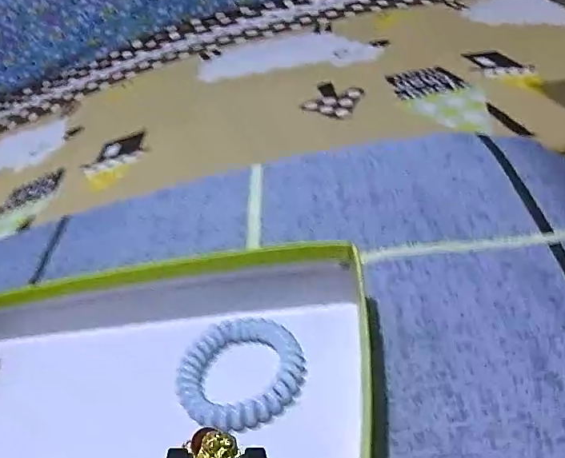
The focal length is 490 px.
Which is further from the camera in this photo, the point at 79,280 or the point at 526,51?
the point at 526,51

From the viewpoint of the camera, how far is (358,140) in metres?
0.503

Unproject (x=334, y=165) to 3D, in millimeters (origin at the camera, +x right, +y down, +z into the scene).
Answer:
(34, -42, 319)

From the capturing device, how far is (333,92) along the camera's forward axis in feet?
2.104

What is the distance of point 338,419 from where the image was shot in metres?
0.170

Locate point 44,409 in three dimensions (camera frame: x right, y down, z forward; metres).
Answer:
(-0.114, 0.084, 0.205)

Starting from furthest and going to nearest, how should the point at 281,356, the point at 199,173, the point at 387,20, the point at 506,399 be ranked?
the point at 387,20 > the point at 199,173 > the point at 281,356 > the point at 506,399

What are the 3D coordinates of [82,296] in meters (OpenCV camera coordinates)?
(-0.102, 0.033, 0.236)

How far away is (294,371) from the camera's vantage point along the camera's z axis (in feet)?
0.616

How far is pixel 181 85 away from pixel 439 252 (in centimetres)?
72.3

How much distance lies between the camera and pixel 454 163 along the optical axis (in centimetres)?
29.3

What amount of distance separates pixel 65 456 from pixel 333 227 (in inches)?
6.96

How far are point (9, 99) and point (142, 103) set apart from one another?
697 mm

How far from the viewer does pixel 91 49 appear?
48.51 inches

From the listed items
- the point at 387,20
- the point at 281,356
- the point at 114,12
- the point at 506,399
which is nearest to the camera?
the point at 506,399

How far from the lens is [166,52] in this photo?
110.3 cm

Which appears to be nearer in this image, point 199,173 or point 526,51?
point 199,173

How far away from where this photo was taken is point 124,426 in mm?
187

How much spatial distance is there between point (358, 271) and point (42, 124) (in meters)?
0.955

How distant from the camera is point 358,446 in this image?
0.159m

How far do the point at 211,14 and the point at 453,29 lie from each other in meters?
0.675

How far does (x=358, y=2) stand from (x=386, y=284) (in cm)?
103.9

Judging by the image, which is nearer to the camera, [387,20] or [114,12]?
[387,20]
